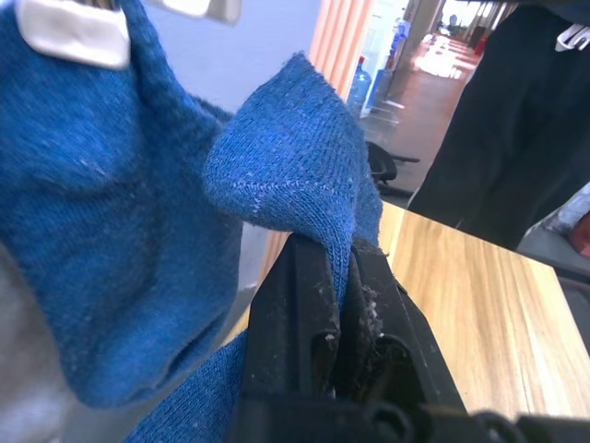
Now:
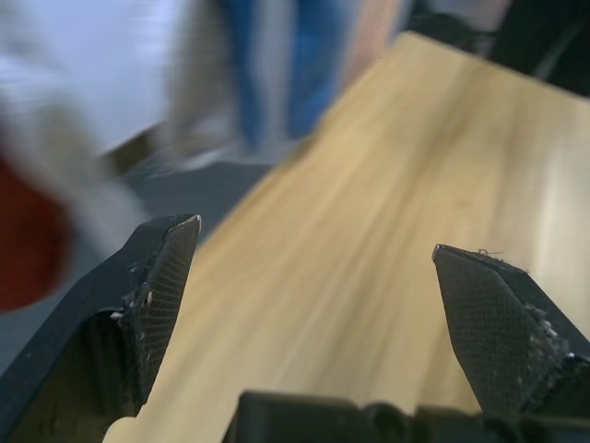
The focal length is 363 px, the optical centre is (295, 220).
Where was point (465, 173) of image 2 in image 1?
hidden
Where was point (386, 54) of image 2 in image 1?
hidden
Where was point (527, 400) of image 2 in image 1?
on the gripper
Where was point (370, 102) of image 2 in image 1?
hidden
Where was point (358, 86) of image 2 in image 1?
hidden
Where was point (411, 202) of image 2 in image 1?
out of view
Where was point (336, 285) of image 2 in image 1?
out of view
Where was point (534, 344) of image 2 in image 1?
on the gripper
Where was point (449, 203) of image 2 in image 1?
out of view
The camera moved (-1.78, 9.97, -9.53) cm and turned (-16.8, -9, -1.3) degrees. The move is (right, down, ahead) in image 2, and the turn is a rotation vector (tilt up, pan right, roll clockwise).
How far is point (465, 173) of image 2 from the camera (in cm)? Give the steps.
Same point in image 1: hidden, so can't triangulate
Depth ≈ 34.3 cm
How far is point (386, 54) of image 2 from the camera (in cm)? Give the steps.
Same point in image 1: hidden, so can't triangulate
Depth ≈ 45.5 cm
